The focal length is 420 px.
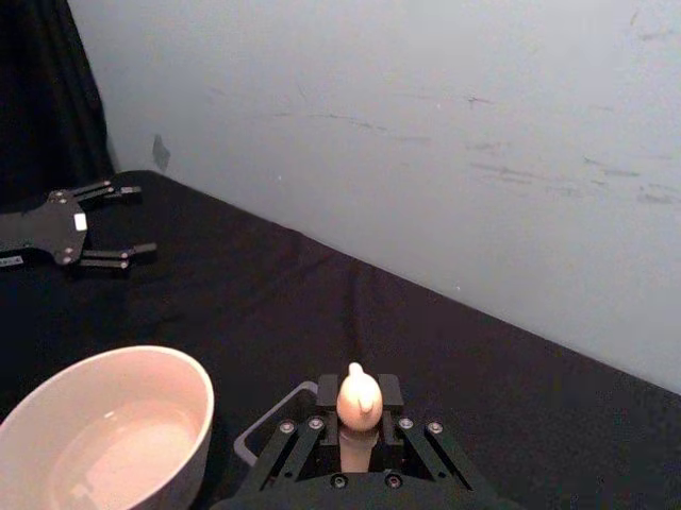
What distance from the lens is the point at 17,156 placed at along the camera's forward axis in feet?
2.758

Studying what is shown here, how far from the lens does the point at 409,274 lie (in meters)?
0.520

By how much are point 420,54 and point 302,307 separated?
285 millimetres

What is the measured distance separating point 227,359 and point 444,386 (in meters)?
0.205

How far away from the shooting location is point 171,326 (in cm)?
44.3

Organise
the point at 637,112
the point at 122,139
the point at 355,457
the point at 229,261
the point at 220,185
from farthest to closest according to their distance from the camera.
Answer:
the point at 122,139 → the point at 220,185 → the point at 229,261 → the point at 637,112 → the point at 355,457

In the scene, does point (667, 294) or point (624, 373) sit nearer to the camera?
point (667, 294)

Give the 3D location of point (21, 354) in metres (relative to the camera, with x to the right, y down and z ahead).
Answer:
(-0.310, 0.097, 0.406)

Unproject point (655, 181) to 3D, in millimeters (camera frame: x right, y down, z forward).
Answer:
(243, -57, 317)

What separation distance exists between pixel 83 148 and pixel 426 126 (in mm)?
790

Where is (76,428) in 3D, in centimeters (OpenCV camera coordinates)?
(-19.0, 12.6, 30.1)

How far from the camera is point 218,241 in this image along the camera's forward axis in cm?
59.9

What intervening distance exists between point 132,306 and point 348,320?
24.6cm

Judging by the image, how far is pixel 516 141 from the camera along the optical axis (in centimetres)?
37.1

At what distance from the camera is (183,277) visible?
0.523 m

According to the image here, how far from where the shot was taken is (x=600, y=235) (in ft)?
1.176

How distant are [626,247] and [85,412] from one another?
44.8 cm

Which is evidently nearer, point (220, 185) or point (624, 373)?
point (624, 373)

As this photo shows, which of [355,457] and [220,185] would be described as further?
[220,185]

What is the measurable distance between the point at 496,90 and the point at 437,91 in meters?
0.057

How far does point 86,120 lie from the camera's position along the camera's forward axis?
0.865 m

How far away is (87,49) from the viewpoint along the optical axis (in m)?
0.813

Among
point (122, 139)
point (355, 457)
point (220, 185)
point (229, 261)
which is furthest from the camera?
point (122, 139)
